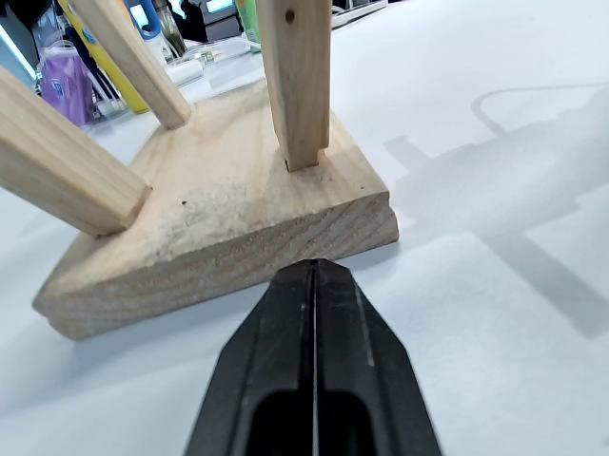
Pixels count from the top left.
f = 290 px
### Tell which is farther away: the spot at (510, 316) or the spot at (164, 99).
The spot at (164, 99)

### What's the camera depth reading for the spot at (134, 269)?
0.105 m

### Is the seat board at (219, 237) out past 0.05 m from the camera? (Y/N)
Y

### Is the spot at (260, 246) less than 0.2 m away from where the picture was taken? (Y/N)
Y

